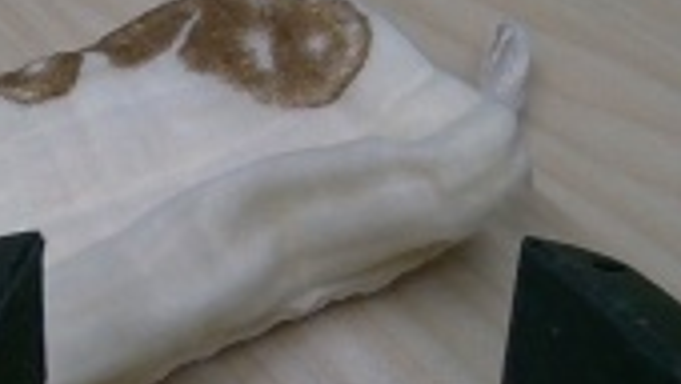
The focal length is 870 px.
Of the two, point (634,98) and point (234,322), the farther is point (634,98).
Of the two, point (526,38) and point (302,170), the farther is point (526,38).
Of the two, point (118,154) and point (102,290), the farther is point (118,154).
